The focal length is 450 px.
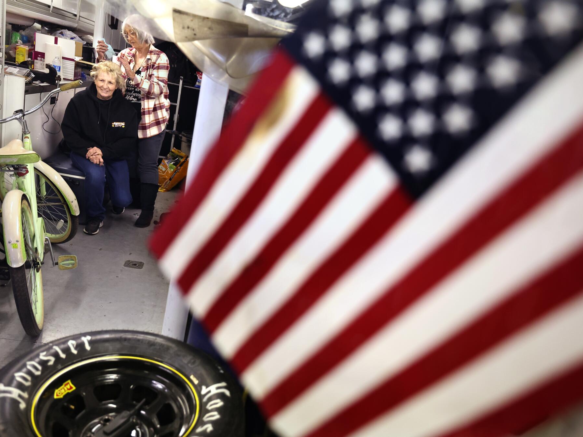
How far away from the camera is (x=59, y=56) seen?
439 centimetres

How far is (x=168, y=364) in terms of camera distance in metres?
1.40

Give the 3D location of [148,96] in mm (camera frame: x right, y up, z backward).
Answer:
(-1293, 1104, -4044)

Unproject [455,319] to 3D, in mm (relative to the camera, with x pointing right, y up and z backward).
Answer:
(266, -164, -727)

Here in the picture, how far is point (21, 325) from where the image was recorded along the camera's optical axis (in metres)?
2.52

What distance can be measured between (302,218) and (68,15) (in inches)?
221

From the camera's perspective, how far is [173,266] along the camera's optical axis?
1009mm

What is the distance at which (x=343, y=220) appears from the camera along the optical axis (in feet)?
2.64

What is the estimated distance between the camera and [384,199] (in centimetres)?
76

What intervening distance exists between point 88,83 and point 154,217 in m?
2.21

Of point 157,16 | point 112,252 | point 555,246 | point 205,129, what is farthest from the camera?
point 112,252

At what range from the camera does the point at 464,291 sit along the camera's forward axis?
718mm

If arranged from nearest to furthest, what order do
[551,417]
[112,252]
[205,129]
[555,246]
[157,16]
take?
[555,246] < [551,417] < [157,16] < [205,129] < [112,252]

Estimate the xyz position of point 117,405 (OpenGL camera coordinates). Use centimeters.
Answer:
(-54, -58, -137)

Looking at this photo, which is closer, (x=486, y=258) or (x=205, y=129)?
(x=486, y=258)

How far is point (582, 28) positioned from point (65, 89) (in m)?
3.18

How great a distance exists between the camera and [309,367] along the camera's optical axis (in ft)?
2.79

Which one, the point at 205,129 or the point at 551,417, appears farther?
the point at 205,129

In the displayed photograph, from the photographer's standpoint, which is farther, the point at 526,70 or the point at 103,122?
the point at 103,122

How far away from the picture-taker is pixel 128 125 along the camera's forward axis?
4.06 metres

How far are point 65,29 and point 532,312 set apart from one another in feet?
21.6

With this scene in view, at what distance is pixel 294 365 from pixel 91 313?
2.30 metres

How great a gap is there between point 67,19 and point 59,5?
0.47m
